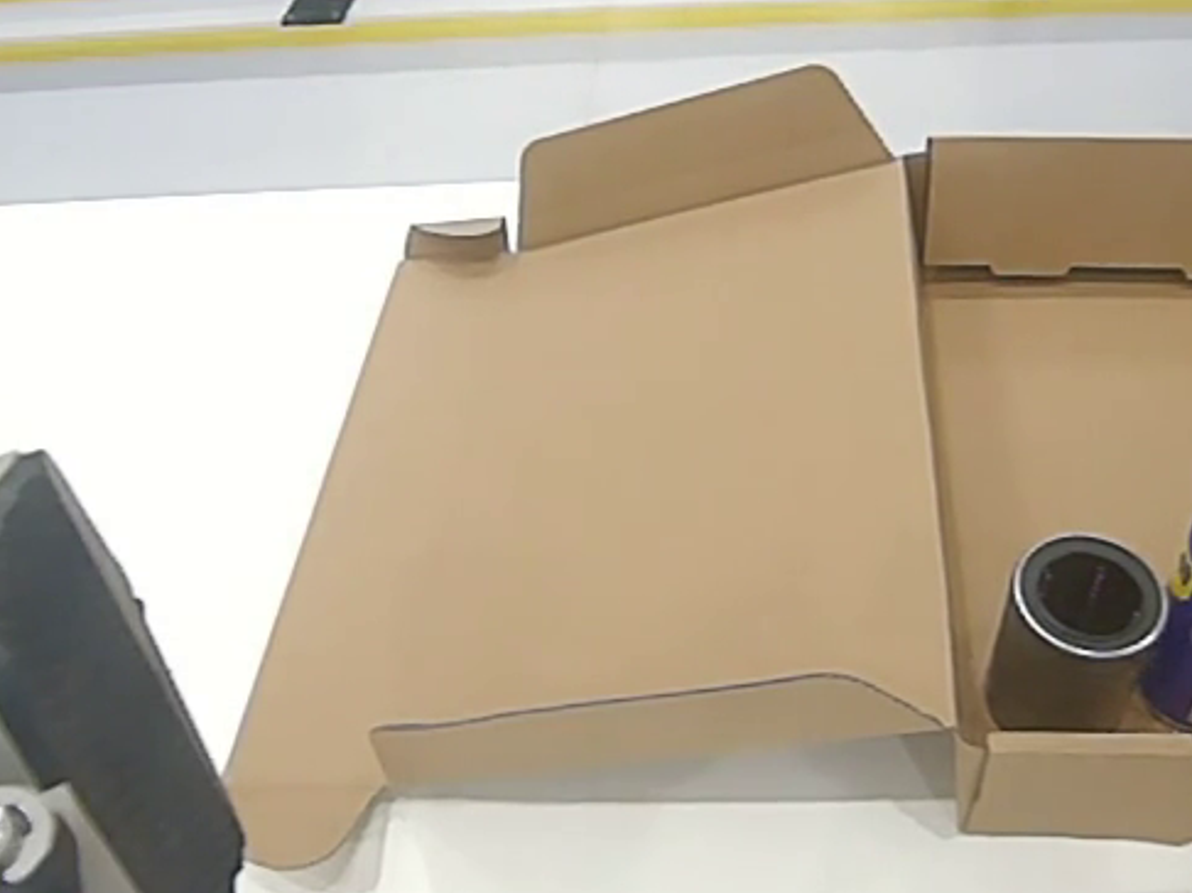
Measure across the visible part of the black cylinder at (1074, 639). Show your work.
Actual size ≈ 4.6 cm
Edge pixels: (1002, 618), (1144, 659)
Apparent size = √((1144 - 1002)² + (659 - 618)²) = 148 px
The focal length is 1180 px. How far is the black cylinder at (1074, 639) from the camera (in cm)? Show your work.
Distance from the camera = focal length × actual size / apparent size = 1180 × 4.6 / 148 = 36.7 cm
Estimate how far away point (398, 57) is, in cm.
237.0
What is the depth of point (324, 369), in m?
0.59
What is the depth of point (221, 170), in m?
2.15
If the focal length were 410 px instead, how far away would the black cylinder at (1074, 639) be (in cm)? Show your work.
Distance from the camera = focal length × actual size / apparent size = 410 × 4.6 / 148 = 12.7 cm
